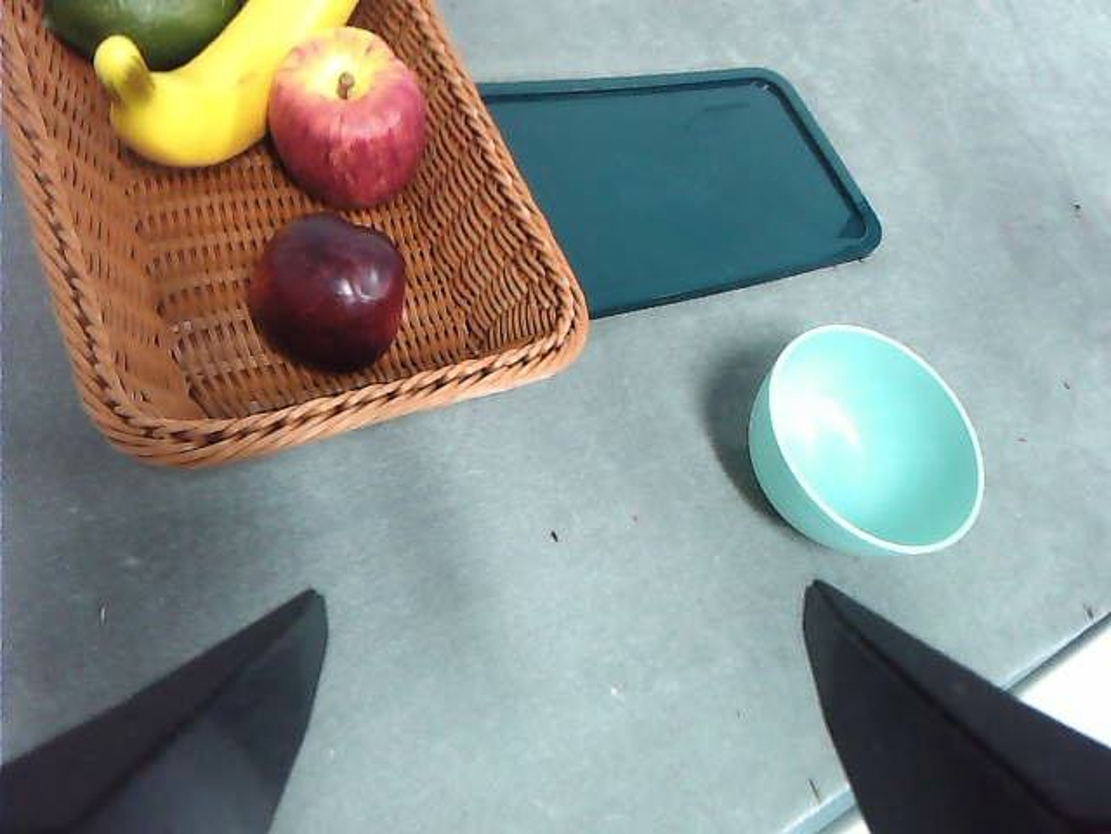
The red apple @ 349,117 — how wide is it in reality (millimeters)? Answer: Just about 73 mm.
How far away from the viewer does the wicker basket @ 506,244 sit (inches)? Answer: It's roughly 14.5 in from the lens.
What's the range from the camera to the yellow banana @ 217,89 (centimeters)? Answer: About 33.9 cm.
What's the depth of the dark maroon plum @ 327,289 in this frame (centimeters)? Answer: It's roughly 30.7 cm from the lens.
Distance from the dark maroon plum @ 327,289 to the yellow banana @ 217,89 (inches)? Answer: approx 4.4 in
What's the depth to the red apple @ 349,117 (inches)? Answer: Around 13.3 in.
